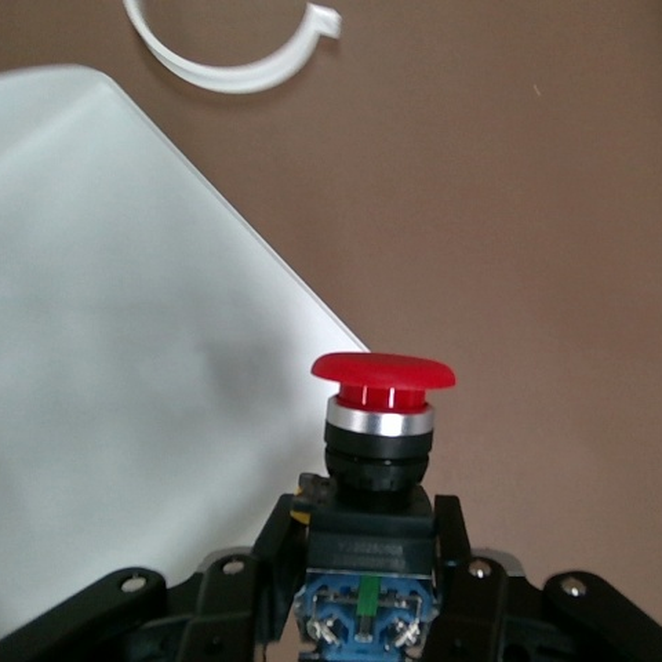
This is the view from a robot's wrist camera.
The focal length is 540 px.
1. Check the length of the red-capped button @ (x=378, y=382). A rough figure will do.
about 3 centimeters
2. Quick check: the red-capped button @ (x=378, y=382) wider than 3 centimeters? Return a boolean.
false
